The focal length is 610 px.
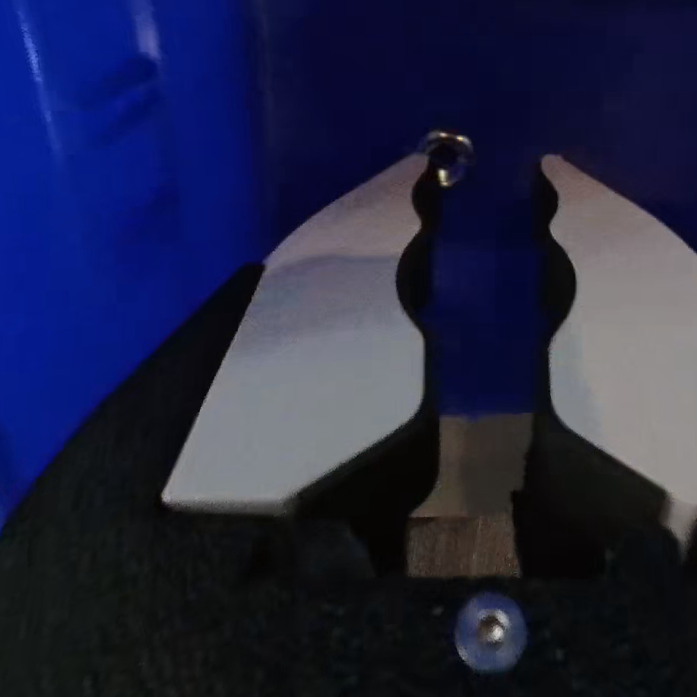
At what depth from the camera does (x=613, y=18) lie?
131 millimetres

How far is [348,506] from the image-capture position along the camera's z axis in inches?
2.93

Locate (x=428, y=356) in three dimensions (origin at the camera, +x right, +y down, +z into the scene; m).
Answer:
(0.011, 0.000, 0.081)

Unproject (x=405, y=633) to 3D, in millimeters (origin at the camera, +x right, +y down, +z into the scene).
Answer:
(6, 22, 56)

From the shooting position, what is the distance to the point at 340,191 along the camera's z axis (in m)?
0.170

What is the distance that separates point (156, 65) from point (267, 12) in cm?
4.8

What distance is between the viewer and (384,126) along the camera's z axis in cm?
15.6

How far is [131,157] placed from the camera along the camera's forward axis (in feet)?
0.340

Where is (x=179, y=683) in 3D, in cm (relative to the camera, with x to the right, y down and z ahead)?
(-1.1, 2.4, 5.8)

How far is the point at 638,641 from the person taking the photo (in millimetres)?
52

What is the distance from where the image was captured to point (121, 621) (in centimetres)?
6.6

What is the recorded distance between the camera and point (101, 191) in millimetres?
97

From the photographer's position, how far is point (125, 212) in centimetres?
10.4
